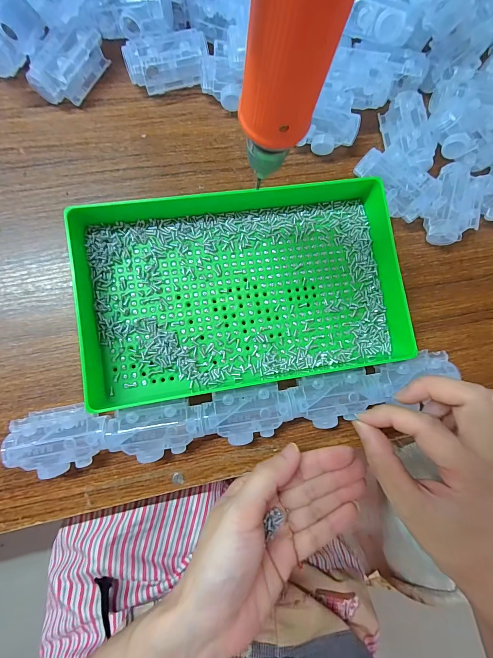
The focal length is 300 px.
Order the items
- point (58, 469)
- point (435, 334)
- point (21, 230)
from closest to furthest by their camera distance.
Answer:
point (58, 469) → point (21, 230) → point (435, 334)

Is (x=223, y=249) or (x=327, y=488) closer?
(x=327, y=488)

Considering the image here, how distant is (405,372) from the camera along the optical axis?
9.45 inches

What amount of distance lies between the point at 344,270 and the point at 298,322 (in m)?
0.061

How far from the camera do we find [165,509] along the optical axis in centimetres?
30.5

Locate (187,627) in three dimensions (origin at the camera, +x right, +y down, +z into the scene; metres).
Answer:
(-0.033, 0.166, 0.168)

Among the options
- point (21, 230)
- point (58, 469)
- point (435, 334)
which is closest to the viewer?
point (58, 469)

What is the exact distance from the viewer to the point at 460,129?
10.09 inches

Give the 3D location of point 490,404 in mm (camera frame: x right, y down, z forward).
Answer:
(149, 46, 184)

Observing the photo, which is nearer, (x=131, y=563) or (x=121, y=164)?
(x=121, y=164)

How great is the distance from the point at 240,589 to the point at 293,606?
0.554 ft

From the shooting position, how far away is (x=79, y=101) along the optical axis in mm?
259

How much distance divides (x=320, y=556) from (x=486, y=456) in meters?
0.247

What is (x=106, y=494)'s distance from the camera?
9.30 inches

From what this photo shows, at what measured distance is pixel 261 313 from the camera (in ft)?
0.823

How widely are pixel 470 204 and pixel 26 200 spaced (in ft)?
1.233

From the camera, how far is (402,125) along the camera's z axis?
266 millimetres

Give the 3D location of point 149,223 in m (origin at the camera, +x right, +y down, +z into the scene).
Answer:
(-0.078, -0.085, 0.244)

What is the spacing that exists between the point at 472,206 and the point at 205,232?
23.1 centimetres

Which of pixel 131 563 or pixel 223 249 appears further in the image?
pixel 131 563

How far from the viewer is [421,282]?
0.918ft

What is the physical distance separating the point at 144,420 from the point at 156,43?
0.302 metres

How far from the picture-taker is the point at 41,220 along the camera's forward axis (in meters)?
0.249
